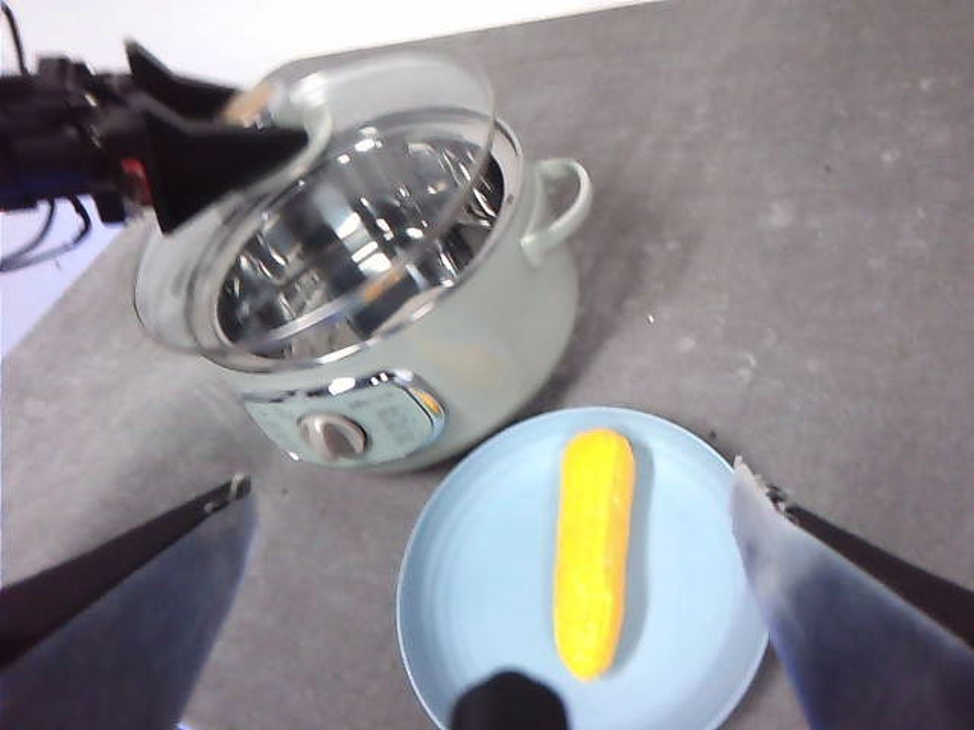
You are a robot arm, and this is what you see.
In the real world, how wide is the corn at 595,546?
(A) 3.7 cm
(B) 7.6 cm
A
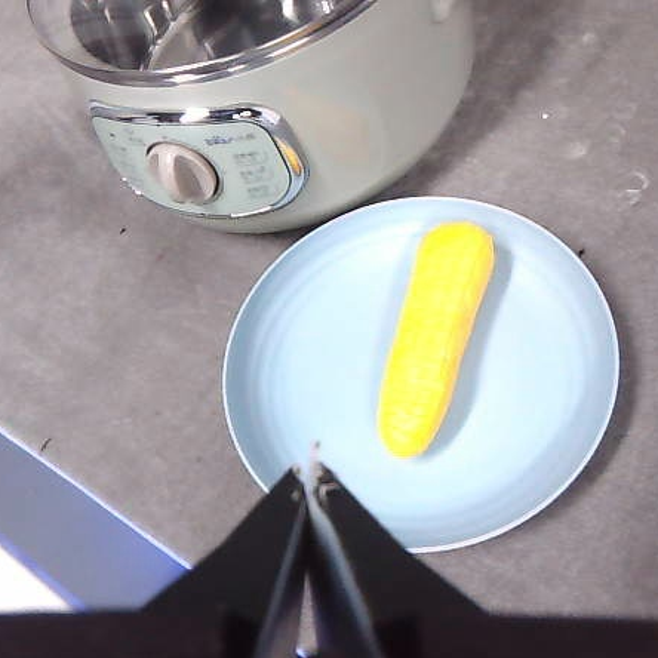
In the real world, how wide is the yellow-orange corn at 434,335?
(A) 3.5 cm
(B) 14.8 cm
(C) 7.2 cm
A
